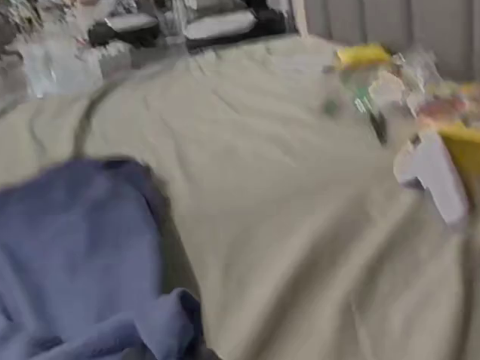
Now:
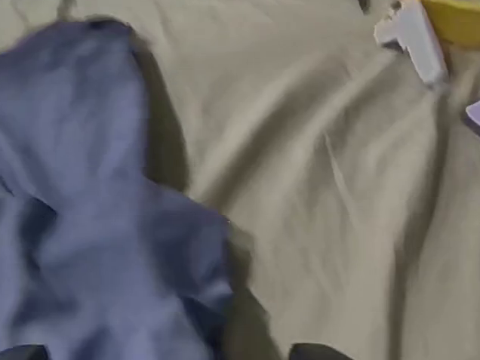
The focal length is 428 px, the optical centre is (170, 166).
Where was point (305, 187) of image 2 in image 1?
[330, 357]
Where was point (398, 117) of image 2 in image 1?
[422, 269]
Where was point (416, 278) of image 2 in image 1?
out of view
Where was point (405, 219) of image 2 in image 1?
out of view
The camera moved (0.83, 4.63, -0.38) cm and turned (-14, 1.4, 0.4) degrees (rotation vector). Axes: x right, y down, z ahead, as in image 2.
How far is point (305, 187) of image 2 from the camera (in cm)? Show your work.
Match in image 1: (330, 357)
Lens distortion: too large to triangulate
Estimated depth ≈ 28.6 cm
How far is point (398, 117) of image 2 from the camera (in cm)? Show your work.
Match in image 1: (422, 269)
Lens distortion: too large to triangulate
Estimated depth ≈ 32.6 cm
